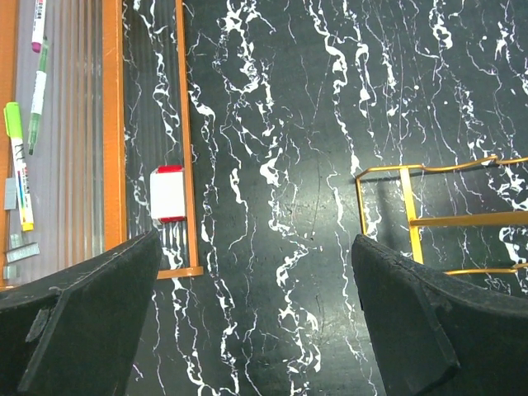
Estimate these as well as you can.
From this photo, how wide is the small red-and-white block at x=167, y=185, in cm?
Approximately 4.9 cm.
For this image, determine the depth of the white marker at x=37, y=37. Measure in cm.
Approximately 35.3 cm.
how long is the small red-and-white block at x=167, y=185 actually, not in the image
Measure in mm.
Approximately 80 mm.
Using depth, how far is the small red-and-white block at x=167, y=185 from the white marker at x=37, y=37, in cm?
Approximately 22.3 cm.
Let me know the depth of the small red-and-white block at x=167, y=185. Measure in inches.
Approximately 18.1 in.
